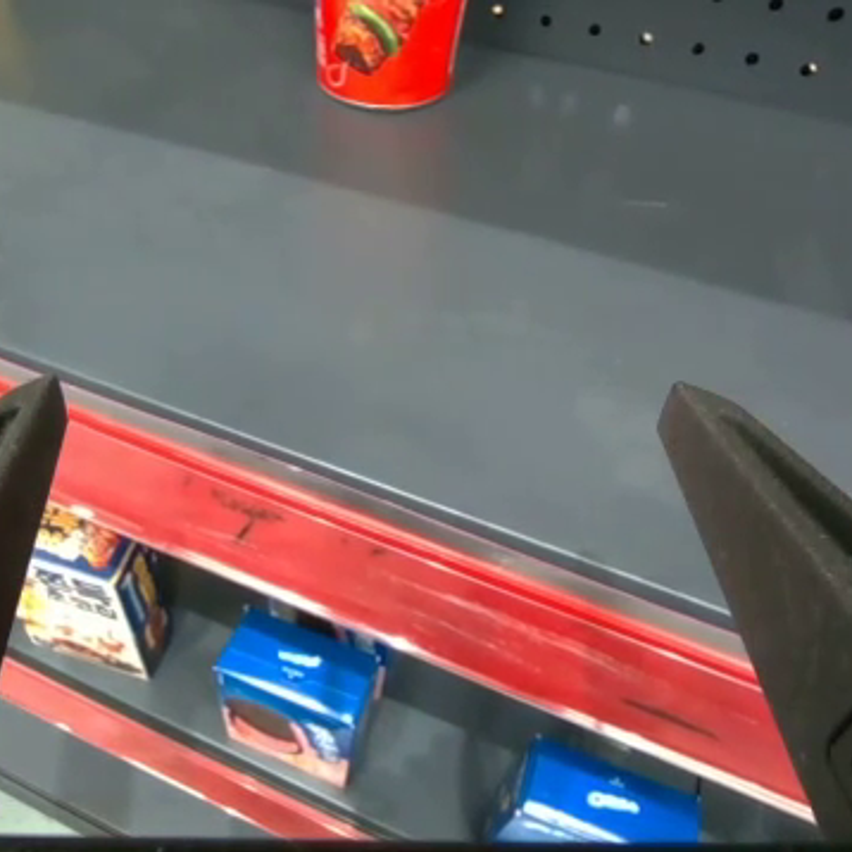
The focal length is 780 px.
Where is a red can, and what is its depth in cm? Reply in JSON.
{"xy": [389, 39], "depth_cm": 35.9}
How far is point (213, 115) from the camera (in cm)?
37.3
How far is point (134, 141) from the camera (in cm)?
35.9
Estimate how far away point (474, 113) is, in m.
0.380
